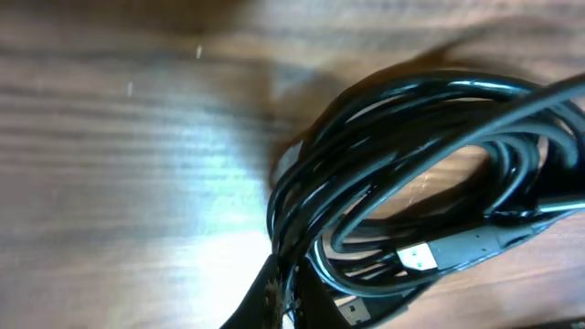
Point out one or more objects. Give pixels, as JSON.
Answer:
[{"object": "coil", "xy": [412, 183]}]

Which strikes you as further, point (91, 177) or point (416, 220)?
point (416, 220)

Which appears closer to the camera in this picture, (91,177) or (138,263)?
(91,177)

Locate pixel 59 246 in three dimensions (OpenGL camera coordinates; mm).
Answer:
(-87, -30, -109)

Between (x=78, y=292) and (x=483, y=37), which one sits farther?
(x=78, y=292)

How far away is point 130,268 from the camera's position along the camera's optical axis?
0.419 feet

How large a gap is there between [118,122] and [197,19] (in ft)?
0.12

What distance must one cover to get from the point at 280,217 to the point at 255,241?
3.7 cm

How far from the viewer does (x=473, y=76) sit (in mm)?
79

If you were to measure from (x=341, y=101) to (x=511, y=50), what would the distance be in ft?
0.16

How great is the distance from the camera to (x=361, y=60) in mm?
76

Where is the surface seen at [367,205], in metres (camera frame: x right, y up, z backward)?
(0.022, -0.012, -0.089)

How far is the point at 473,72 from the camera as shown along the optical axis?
0.08 meters

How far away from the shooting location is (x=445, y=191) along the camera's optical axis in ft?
0.40

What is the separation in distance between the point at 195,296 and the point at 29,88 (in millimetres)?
128

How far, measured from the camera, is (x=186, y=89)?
0.240 ft

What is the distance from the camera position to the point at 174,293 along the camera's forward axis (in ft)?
0.50

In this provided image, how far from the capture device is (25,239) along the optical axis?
10.4cm
